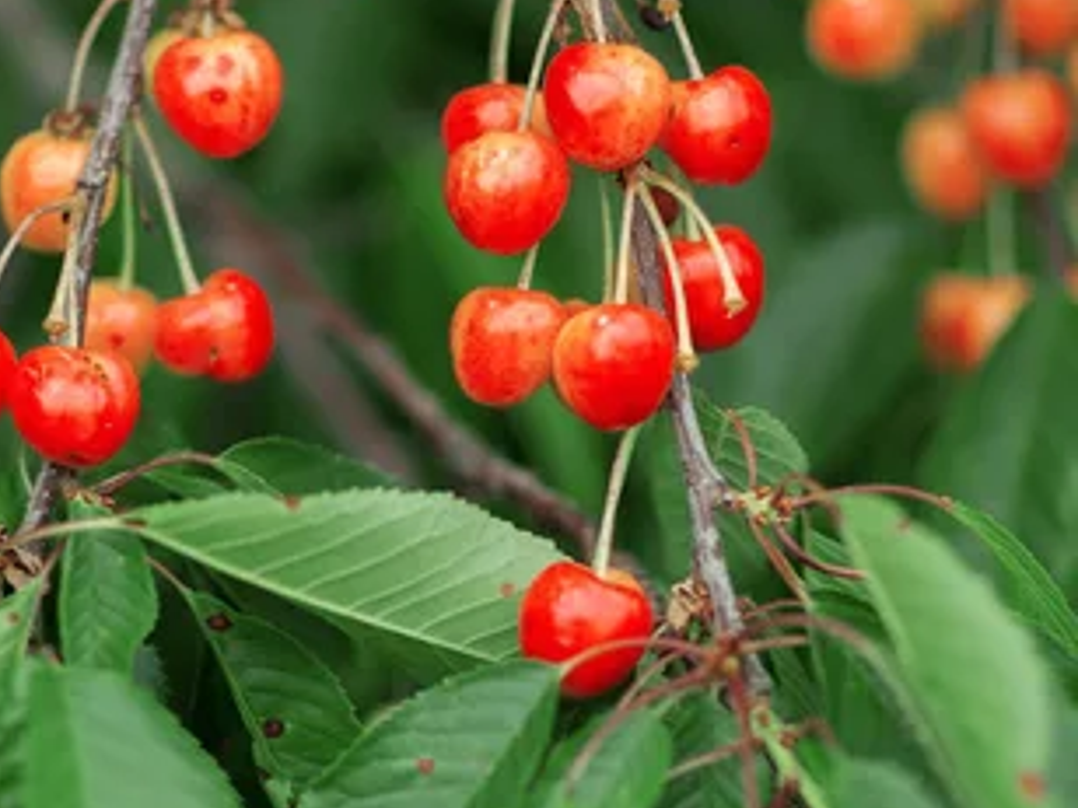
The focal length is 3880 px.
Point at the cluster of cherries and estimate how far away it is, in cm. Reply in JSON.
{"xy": [194, 110], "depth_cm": 66.4}
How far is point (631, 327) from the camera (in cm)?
59.9
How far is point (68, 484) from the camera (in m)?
0.621
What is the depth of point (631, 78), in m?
0.603
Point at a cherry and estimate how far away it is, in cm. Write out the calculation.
Pixel: (586, 624)
Edges: (530, 585), (638, 659)
Size in the image = √((638 - 530)² + (659 - 585)²) = 131 px
Real size ≈ 2.0 cm
Distance = focal length × real size / size in the image = 3880 × 2.0 / 131 = 59.2 cm
